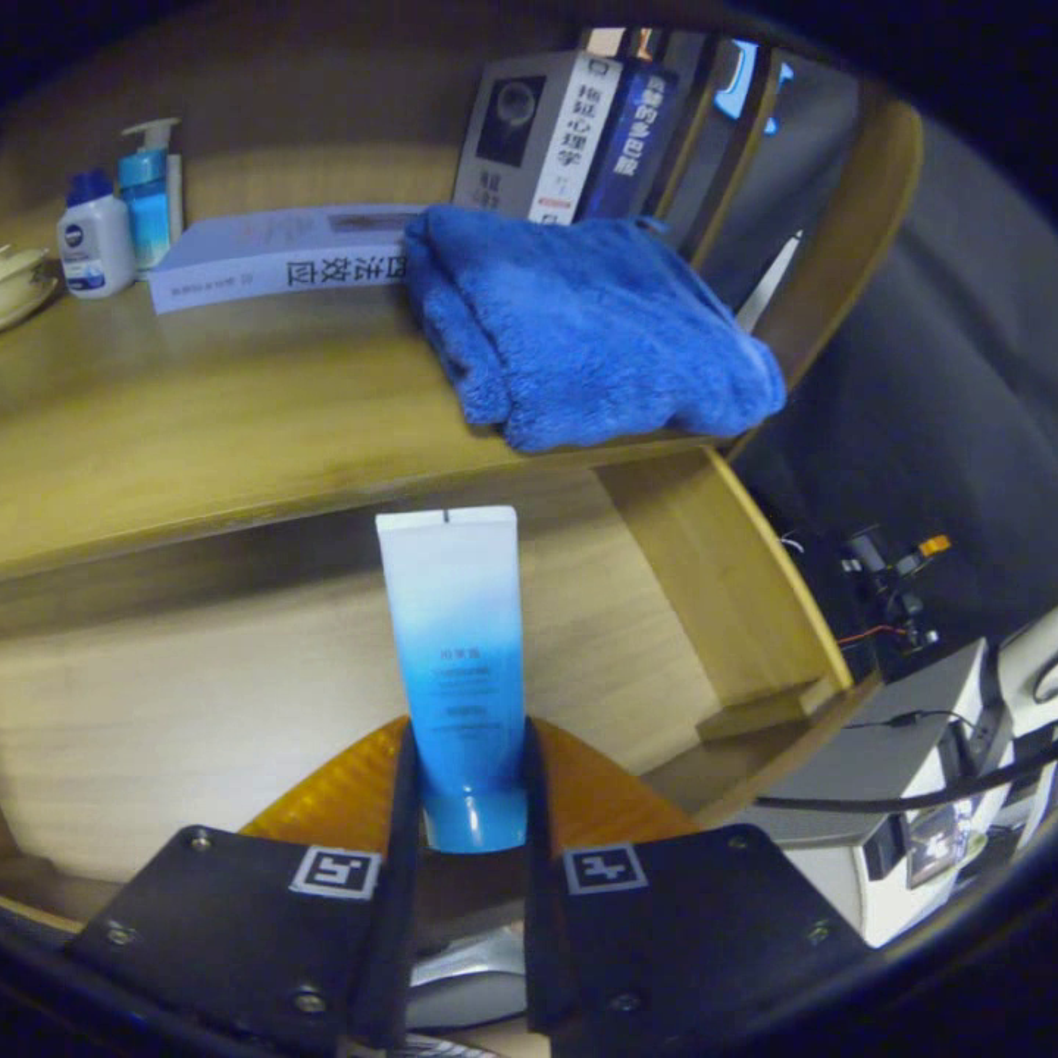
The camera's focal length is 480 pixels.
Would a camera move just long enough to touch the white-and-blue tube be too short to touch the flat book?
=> yes
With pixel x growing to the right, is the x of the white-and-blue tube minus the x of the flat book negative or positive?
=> positive
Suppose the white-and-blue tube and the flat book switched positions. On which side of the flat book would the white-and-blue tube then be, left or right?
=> left
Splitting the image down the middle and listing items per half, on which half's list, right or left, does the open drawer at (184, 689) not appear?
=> right
